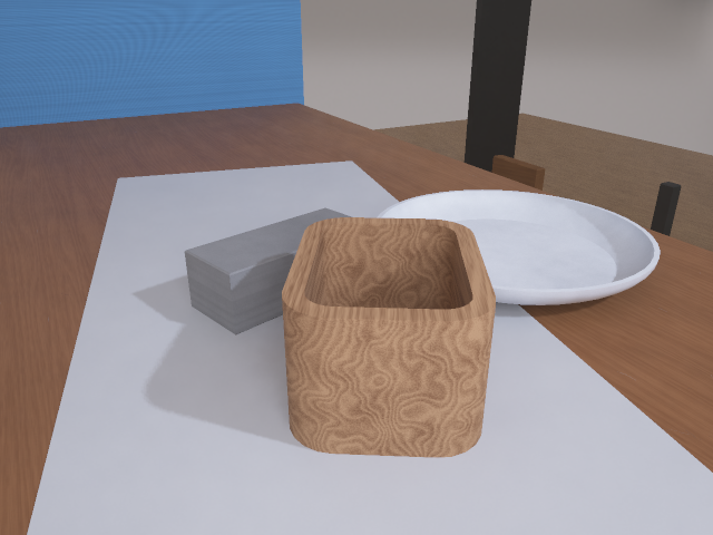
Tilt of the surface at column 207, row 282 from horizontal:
90 deg
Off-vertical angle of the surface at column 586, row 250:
90 deg
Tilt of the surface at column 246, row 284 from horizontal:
90 deg
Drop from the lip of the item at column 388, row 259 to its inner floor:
5.4 cm
